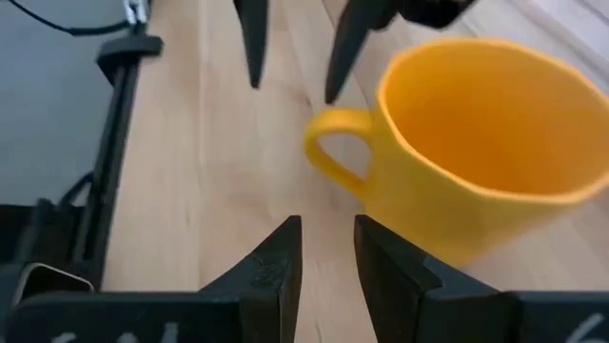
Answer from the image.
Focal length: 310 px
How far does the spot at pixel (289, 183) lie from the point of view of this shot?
21.5 centimeters
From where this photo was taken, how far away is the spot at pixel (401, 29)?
32.2 centimeters
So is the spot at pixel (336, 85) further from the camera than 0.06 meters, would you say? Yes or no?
yes
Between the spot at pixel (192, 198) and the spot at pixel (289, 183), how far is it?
6.7 centimeters
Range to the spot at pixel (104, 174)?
22.0 centimeters
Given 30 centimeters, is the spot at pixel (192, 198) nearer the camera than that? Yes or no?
yes
